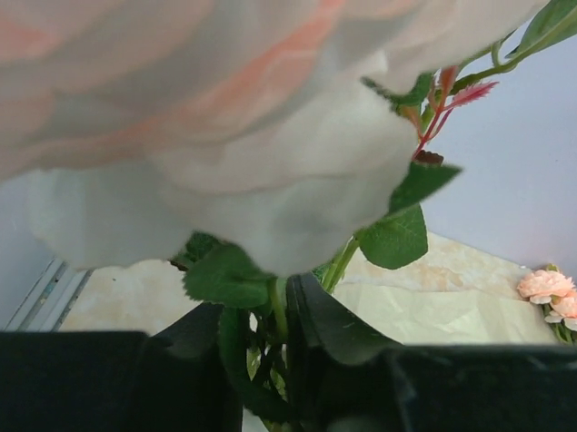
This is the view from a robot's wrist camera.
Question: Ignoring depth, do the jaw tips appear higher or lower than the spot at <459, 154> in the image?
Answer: lower

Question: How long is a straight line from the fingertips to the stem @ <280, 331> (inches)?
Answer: around 1.9 in

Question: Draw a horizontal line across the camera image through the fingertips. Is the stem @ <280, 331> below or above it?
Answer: below

